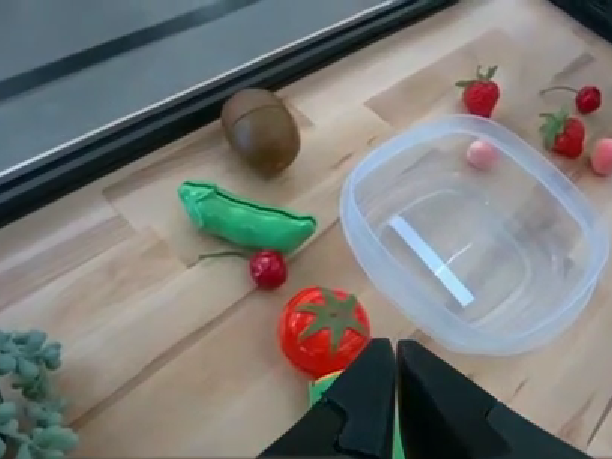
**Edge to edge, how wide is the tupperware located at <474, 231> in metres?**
0.176 m

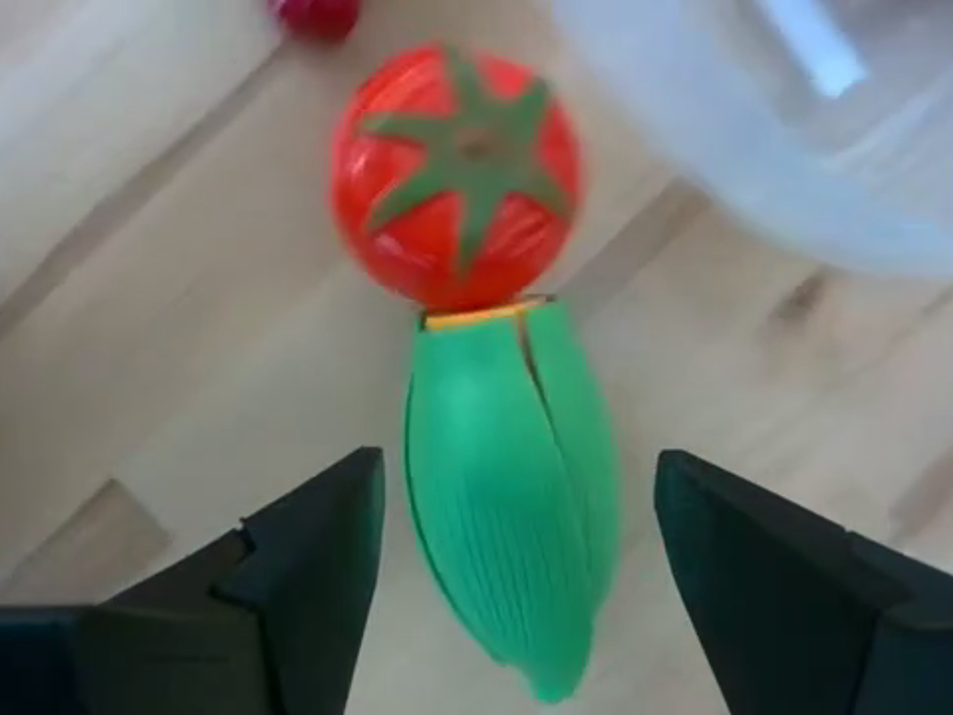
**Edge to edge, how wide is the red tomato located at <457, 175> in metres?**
0.051 m

